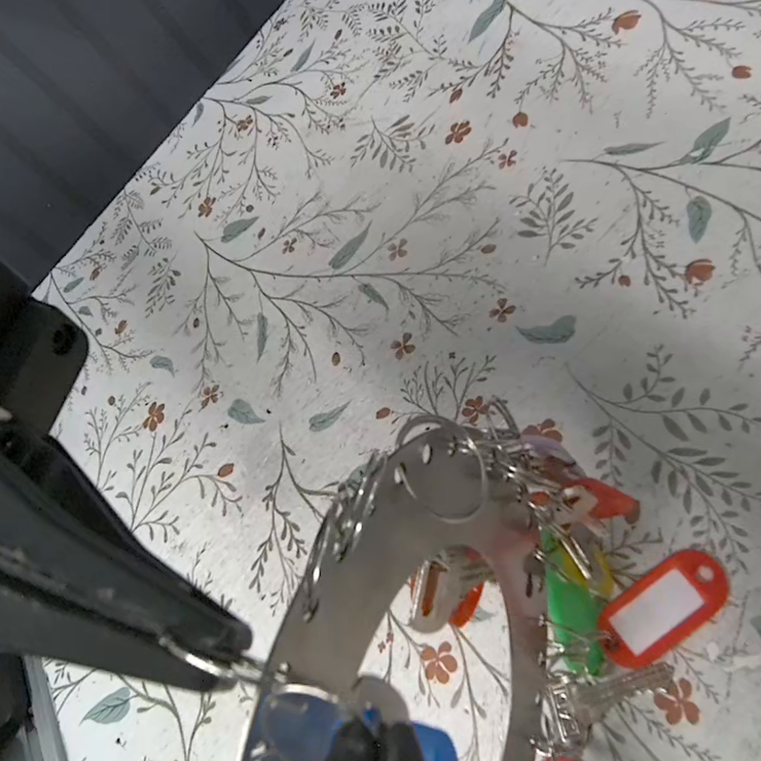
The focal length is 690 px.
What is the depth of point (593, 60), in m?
0.382
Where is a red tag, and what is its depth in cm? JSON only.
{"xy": [677, 599], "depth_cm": 21.9}
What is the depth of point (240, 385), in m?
0.412
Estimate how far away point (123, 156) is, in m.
0.665
